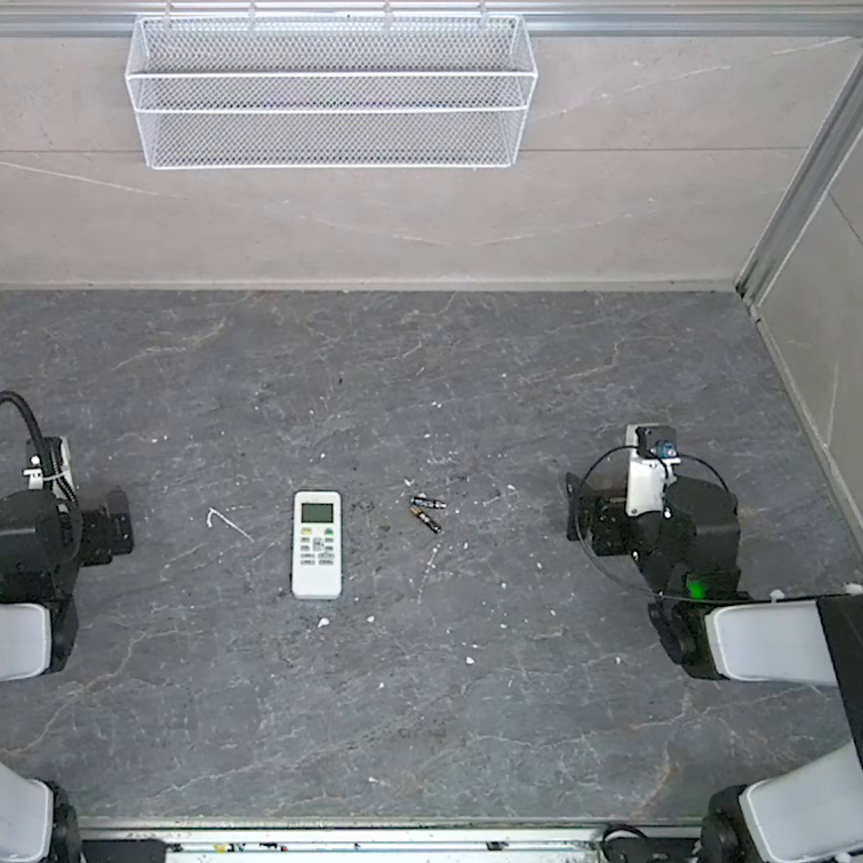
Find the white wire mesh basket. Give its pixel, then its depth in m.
(232, 105), 0.896 m
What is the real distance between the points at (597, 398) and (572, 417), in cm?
5.2
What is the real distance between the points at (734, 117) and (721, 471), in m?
0.447
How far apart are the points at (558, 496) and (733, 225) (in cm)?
49.9
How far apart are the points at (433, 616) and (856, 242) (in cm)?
71.5
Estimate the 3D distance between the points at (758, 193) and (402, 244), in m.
0.489
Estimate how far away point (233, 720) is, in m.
0.847
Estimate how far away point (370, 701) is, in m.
0.859
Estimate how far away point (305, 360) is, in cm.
115.1
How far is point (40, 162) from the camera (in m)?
1.088
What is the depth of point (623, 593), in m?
0.934
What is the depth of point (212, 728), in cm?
84.0
